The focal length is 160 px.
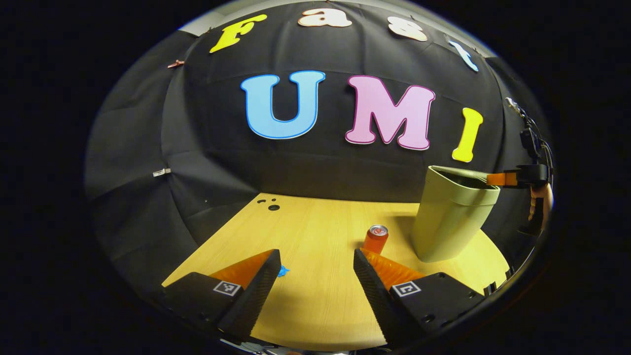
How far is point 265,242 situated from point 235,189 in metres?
0.43

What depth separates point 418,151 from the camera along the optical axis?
52.6cm

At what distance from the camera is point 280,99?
0.52m

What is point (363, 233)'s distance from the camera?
1.725 feet

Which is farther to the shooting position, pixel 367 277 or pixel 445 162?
pixel 445 162

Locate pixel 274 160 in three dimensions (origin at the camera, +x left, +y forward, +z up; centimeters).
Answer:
(17.8, 66.8, 10.8)

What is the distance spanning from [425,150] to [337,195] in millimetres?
452

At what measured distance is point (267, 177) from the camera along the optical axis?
72.3 cm

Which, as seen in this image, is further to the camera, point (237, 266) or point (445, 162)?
point (445, 162)

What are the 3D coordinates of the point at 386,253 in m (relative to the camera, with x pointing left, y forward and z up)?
(-0.226, 0.423, -0.258)

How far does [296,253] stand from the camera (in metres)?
0.44

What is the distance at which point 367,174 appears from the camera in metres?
0.63

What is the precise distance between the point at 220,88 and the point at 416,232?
1033 mm

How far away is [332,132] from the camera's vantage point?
57.4cm

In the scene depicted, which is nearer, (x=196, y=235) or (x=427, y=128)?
(x=427, y=128)

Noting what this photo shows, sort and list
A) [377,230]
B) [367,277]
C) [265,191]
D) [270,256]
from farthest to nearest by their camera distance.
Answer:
[265,191]
[377,230]
[270,256]
[367,277]

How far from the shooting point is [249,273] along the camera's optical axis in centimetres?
9.6

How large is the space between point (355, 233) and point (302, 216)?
0.757ft

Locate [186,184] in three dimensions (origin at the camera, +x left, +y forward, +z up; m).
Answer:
(0.654, 0.601, -0.012)

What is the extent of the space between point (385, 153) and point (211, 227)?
95.8 cm

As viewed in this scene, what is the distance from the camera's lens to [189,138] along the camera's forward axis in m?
0.58

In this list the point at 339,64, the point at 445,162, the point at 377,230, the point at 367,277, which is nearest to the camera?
the point at 367,277

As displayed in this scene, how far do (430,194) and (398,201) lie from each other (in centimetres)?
32.6
